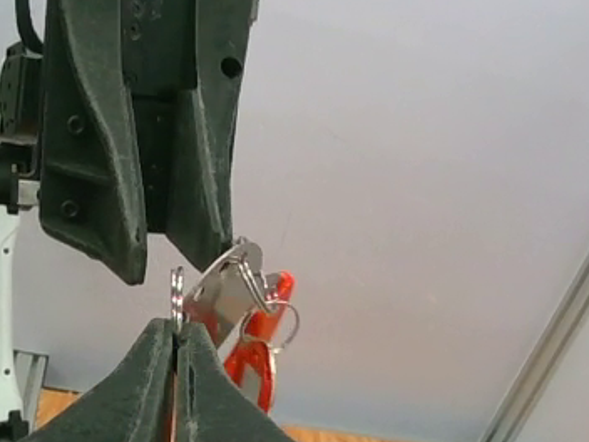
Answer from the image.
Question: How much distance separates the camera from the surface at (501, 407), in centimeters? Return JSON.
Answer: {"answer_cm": 107.3}

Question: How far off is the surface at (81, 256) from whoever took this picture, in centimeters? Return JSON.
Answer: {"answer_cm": 82.0}

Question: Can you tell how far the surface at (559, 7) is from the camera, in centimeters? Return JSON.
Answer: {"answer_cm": 83.4}

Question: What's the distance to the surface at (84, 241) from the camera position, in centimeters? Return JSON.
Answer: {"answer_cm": 20.7}

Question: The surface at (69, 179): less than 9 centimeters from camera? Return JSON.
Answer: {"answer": false}

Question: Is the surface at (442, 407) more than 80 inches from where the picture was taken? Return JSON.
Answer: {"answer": false}

